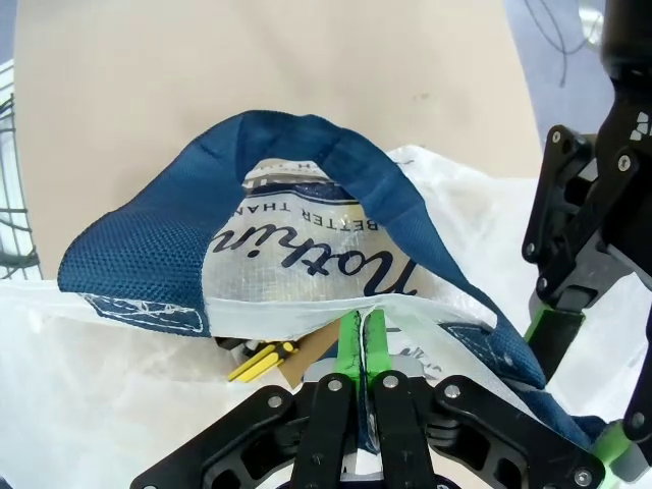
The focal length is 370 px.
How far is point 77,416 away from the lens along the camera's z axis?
296mm

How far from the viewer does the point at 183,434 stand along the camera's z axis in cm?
32.7

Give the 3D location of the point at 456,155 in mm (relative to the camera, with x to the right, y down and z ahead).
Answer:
(151, -116, 418)

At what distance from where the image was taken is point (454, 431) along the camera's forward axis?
0.092 metres

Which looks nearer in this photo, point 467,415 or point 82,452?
point 467,415

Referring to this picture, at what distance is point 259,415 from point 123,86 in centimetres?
34.7

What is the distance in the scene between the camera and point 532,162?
0.457 meters

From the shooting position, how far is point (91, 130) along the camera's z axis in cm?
29.2

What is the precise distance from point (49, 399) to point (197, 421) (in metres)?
0.169

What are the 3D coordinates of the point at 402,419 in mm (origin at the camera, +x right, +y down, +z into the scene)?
(18, 43, 86)

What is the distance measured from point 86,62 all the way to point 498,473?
17.31 inches

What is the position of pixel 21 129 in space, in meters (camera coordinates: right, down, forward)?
(-0.315, -0.124, 0.265)

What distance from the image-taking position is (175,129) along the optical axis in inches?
12.60

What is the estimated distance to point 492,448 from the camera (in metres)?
0.082

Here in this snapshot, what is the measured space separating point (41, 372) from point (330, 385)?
14.25 inches

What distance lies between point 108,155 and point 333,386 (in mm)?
320

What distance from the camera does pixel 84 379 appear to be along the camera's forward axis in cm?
29.8

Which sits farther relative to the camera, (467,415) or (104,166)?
(104,166)

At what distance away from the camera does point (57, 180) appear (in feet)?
0.933

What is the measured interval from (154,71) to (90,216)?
155 millimetres
